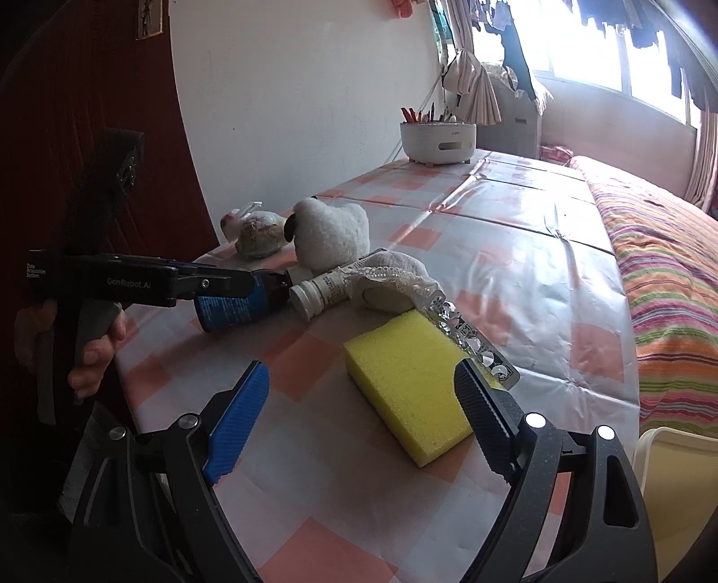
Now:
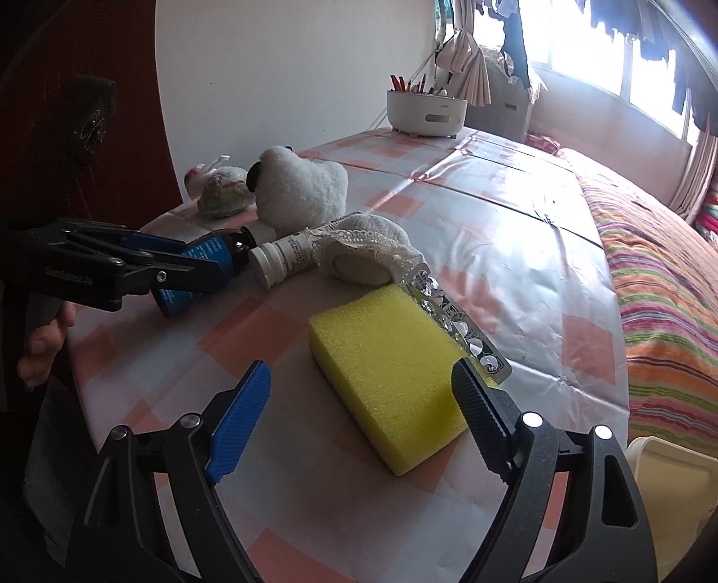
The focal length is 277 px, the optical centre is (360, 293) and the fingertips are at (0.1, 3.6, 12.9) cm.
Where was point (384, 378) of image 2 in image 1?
[406, 386]
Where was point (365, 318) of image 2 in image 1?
[390, 339]
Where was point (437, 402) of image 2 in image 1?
[451, 404]
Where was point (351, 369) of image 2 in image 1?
[378, 380]
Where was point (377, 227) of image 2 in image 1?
[397, 262]
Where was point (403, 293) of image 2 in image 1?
[422, 316]
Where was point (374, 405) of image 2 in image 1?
[397, 406]
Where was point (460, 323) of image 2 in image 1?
[473, 339]
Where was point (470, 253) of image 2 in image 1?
[484, 276]
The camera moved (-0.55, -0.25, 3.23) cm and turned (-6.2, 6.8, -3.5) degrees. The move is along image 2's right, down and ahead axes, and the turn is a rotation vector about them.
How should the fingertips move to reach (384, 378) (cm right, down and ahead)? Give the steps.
Match in image 1: (406, 386)
Lens distortion: too large to triangulate
Depth by eye ≈ 12.0 cm
Right of the camera = (x - centre x) × depth / focal length = (384 - 360) × 12.0 / 277 = 1.0 cm
Down from the camera = (y - centre y) × depth / focal length = (378 - 293) × 12.0 / 277 = 3.7 cm
From the fingertips = (right, down, depth) - fingertips = (1.0, 3.7, 12.0) - (0.1, 3.6, 12.9) = (0.9, 0.1, -0.9) cm
Between the fingers? yes
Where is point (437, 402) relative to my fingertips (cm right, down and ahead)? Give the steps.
Match in image 1: (451, 404)
Lens distortion: too large to triangulate
Depth by eye ≈ 11.2 cm
Right of the camera ≈ 3.4 cm
Down from the camera ≈ 4.8 cm
From the fingertips = (right, down, depth) - fingertips = (3.4, 4.8, 11.2) - (0.1, 3.6, 12.9) = (3.3, 1.2, -1.7) cm
Between the fingers? maybe
